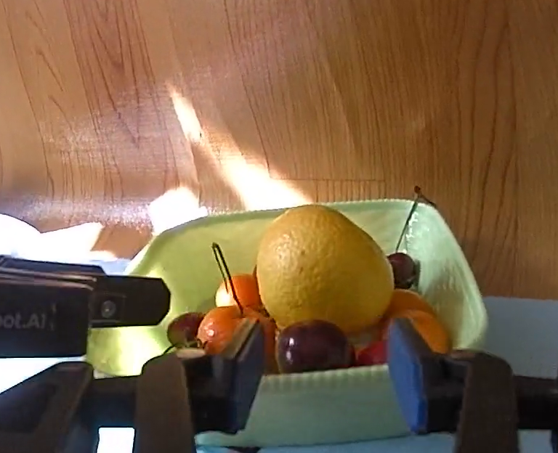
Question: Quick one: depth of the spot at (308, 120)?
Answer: Close to 36.5 cm.

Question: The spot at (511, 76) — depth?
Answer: I'd estimate 28.7 cm.

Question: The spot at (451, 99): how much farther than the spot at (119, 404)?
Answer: My estimate is 22.3 cm.

